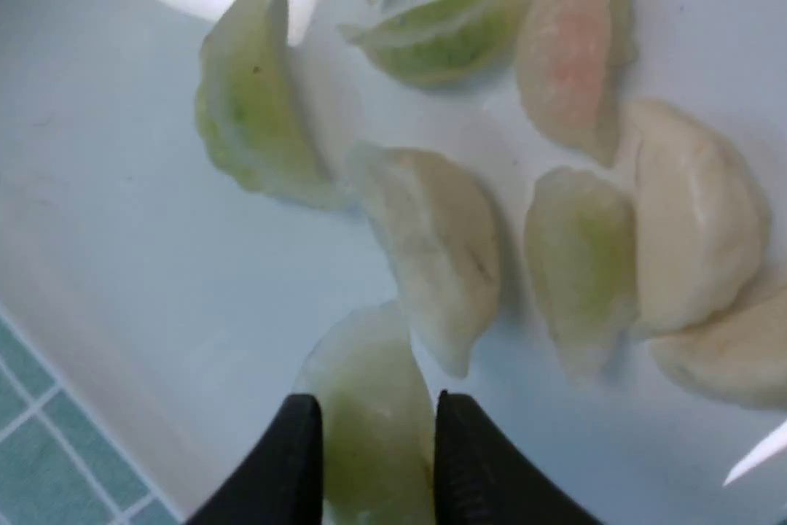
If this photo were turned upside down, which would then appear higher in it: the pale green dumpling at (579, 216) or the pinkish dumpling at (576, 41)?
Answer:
the pale green dumpling
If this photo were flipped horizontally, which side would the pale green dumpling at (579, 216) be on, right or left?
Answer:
left
